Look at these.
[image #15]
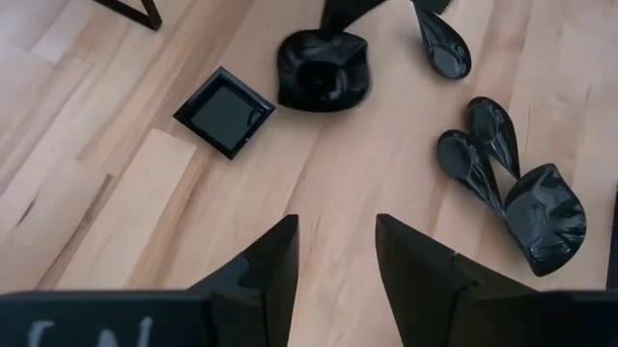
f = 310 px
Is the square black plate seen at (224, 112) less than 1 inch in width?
No.

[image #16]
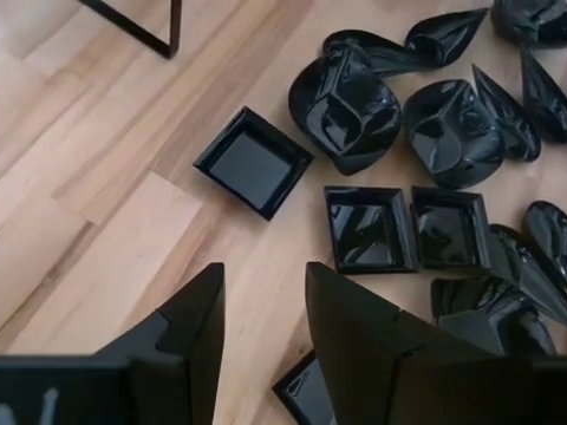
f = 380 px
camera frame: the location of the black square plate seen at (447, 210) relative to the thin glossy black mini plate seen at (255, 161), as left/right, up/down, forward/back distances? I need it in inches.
Right by 5.7 inches, down by 1.4 inches, forward by 0.7 inches.

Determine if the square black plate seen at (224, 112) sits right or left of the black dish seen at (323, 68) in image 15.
Left.

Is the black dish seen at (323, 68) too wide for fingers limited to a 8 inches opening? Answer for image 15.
No.

